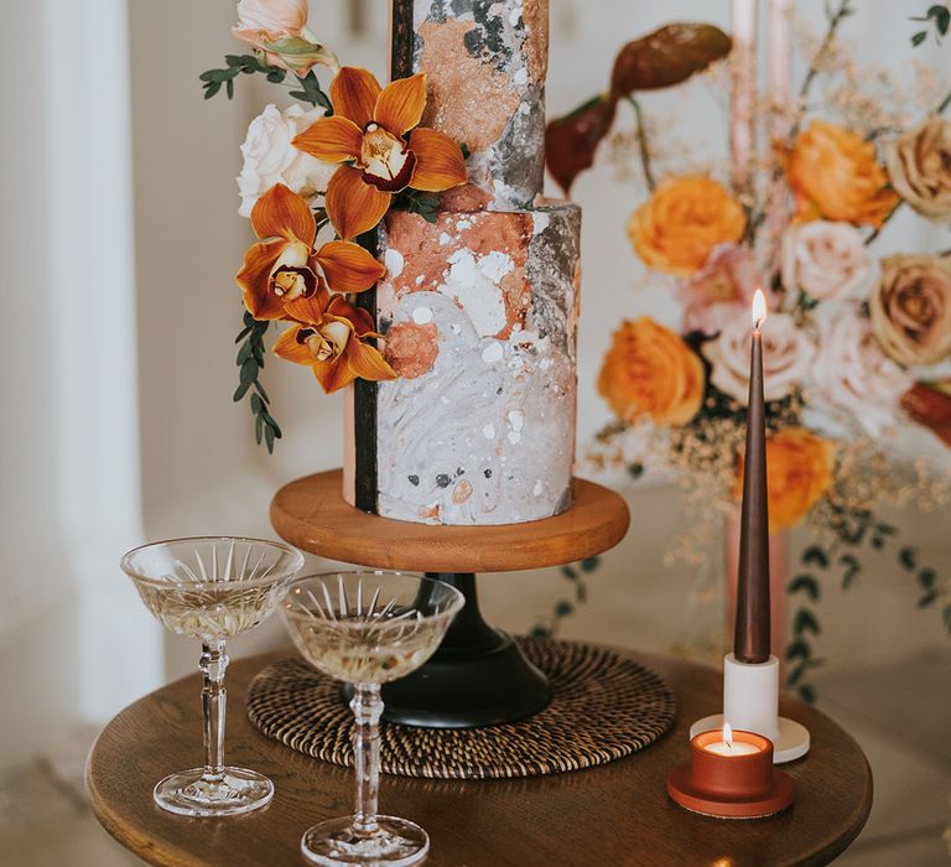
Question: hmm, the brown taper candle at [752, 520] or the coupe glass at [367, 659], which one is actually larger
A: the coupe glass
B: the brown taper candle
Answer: B: the brown taper candle

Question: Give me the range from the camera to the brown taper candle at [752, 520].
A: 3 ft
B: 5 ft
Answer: B: 5 ft

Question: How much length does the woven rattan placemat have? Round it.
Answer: 1 ft

